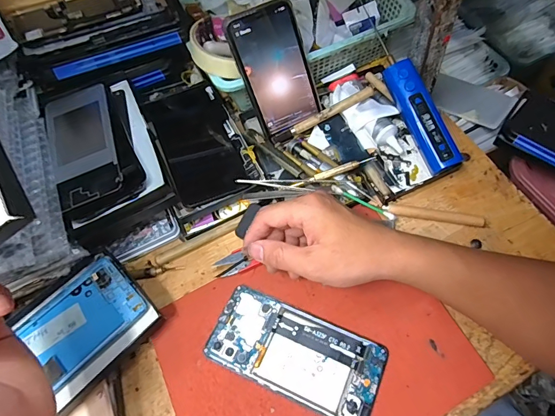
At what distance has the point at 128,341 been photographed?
1.204 ft

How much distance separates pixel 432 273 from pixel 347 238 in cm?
7.5

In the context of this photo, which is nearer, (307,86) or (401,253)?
(401,253)

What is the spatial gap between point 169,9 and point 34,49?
0.144 m

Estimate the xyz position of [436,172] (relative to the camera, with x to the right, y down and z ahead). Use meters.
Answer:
(0.173, -0.038, 0.403)

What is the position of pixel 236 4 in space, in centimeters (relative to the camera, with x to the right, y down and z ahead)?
(-5.0, -26.0, 48.6)

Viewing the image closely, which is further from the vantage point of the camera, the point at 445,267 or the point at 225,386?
the point at 225,386

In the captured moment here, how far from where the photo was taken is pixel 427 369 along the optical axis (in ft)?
1.093

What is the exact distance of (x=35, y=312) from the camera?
0.383m

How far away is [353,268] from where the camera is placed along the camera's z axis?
31.2 centimetres

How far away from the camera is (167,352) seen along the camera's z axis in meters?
0.375

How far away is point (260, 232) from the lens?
349mm

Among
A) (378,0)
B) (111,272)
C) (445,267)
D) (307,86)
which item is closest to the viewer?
(445,267)

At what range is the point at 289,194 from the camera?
423mm

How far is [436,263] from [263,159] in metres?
0.232

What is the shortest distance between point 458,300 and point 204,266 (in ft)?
0.802

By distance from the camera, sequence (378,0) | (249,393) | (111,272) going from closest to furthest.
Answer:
1. (249,393)
2. (111,272)
3. (378,0)

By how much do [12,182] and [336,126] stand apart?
0.318 metres

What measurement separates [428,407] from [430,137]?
0.254 meters

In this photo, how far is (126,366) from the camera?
37.6cm

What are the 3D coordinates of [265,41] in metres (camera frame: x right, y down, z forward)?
(-0.011, -0.173, 0.396)

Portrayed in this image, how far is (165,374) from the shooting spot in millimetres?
367

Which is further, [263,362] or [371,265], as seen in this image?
[263,362]
